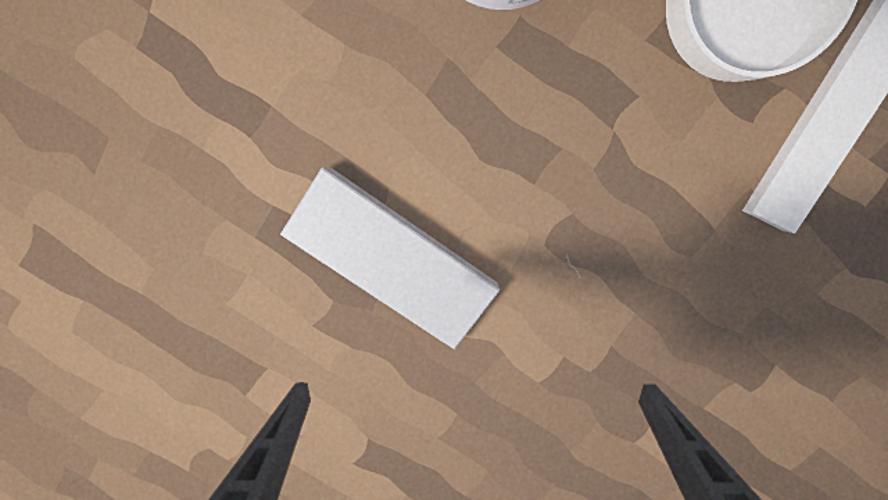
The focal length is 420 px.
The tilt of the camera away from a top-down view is 13°.
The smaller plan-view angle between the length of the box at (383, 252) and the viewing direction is 59°.
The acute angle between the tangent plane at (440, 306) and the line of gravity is 90°.
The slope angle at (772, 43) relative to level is 0°.
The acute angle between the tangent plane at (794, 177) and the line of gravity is 90°.
